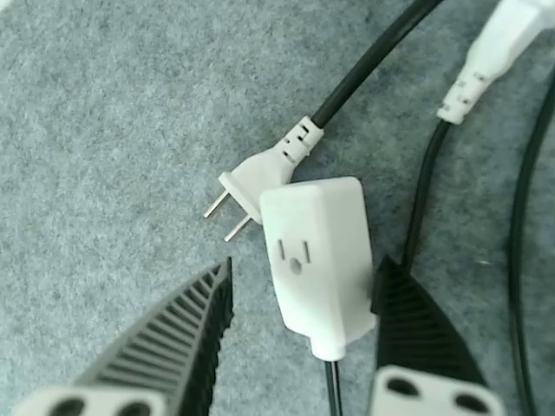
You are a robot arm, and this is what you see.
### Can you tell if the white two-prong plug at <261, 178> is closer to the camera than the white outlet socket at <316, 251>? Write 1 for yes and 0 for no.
0

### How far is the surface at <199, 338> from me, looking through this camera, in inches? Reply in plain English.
Looking through the camera, the surface at <199, 338> is about 3.6 inches away.

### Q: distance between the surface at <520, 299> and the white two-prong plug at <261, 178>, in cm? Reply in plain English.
The straight-line distance between the surface at <520, 299> and the white two-prong plug at <261, 178> is 8.9 centimeters.

